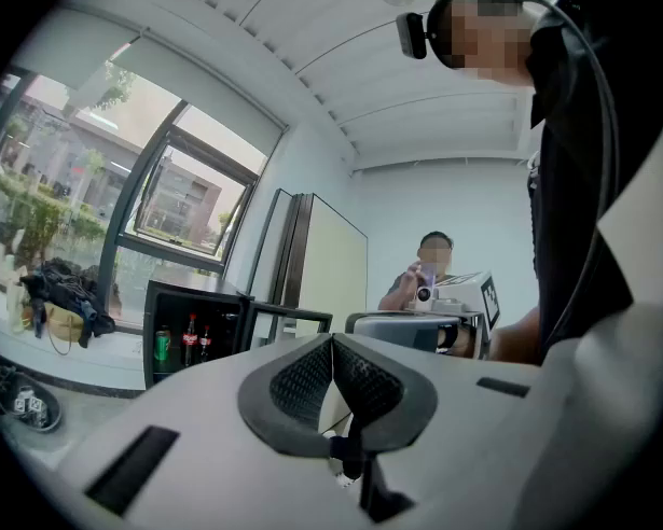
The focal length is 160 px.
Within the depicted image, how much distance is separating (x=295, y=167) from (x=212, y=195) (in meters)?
0.78

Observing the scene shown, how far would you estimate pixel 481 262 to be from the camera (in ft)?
3.59

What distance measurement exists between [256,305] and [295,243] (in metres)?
0.57

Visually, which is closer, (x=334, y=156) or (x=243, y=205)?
(x=243, y=205)

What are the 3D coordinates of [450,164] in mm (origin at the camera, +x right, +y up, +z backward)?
(1297, 1090, -1361)

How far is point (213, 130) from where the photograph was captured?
0.93 metres

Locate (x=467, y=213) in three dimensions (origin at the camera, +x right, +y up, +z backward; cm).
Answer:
(126.6, 46.8, -121.6)

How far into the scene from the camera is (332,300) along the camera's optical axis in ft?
3.88

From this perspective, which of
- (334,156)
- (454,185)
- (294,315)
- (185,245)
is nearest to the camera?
(294,315)

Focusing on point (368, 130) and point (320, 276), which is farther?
point (368, 130)

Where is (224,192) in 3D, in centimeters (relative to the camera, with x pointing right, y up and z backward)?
(-94.4, 63.9, -120.9)

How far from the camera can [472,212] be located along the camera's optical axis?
3.896 feet

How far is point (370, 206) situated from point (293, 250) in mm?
1181

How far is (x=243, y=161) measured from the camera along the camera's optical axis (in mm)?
1199

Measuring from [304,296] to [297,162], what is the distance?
1.22 metres

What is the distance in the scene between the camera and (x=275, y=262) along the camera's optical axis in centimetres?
116.4

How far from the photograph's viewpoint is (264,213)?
1.17 m

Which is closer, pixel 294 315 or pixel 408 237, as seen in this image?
pixel 294 315

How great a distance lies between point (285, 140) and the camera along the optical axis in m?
1.29

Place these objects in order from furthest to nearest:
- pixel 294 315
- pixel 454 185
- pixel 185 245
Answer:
pixel 454 185 → pixel 185 245 → pixel 294 315

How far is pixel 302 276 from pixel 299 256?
0.428 feet

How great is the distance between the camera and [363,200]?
186.2 centimetres

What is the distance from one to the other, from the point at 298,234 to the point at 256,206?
18.92 inches
